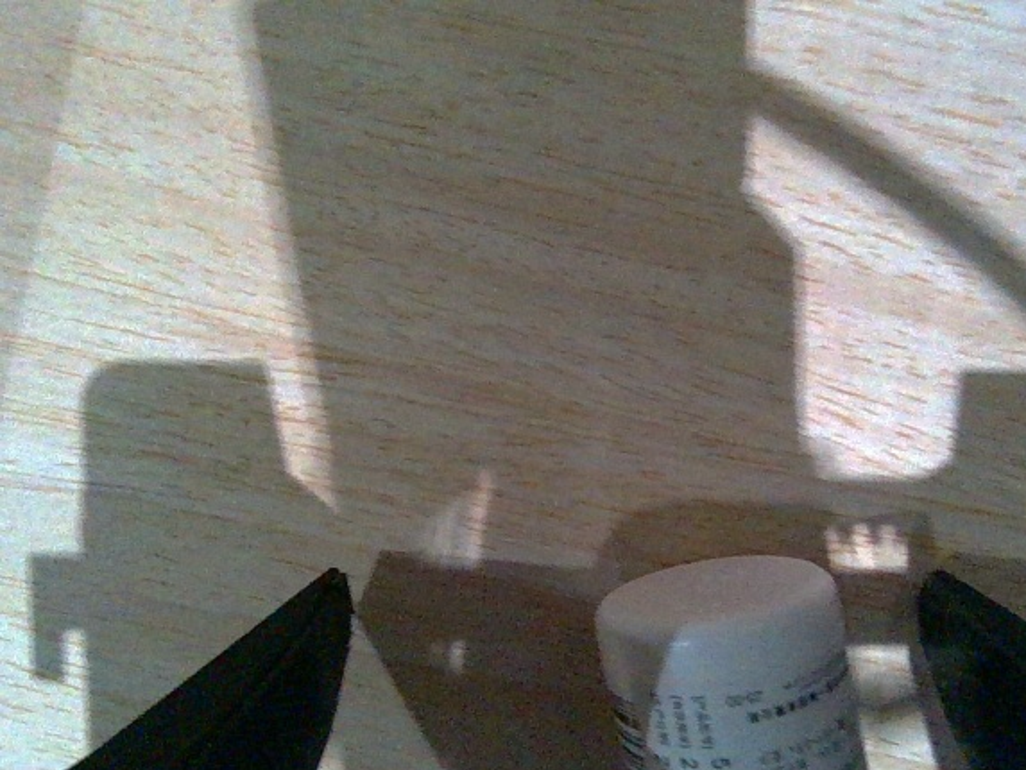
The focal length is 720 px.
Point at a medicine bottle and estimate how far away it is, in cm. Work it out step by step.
Location: (738, 718)
Endpoints: (622, 736), (855, 698)
Size in pixels = sqrt((855 - 622)^2 + (736 - 698)^2) = 236 px
Actual size: about 2.8 cm
Distance = focal length * actual size / size in pixels = 720 * 2.8 / 236 = 8.5 cm
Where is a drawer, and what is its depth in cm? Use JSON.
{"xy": [539, 269], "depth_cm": 10.2}
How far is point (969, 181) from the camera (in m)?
0.10
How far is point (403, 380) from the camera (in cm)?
10.5
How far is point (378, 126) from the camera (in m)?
0.10
